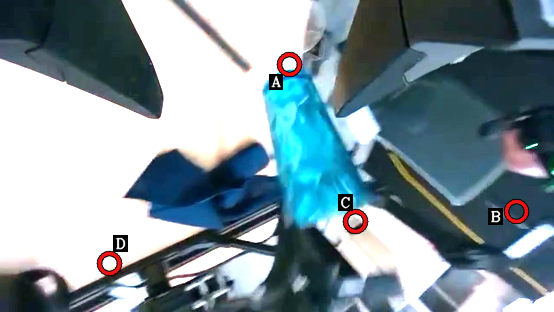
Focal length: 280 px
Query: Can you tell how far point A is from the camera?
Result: 20.9 inches
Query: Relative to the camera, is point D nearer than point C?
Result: yes
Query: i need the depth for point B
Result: 75.0 inches
